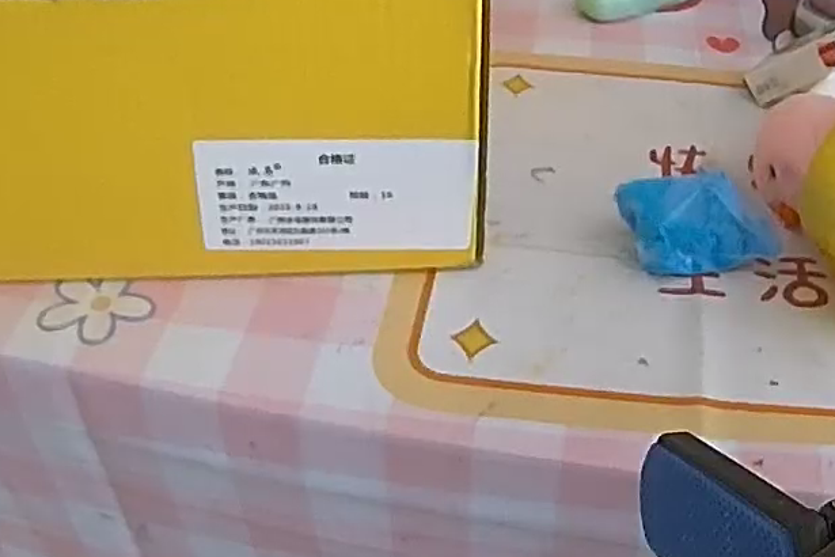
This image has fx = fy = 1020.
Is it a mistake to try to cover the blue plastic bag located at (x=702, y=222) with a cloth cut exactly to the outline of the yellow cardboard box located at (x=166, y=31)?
no
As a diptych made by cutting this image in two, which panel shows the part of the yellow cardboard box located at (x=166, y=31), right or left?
left
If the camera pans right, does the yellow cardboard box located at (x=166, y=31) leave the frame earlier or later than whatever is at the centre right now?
earlier
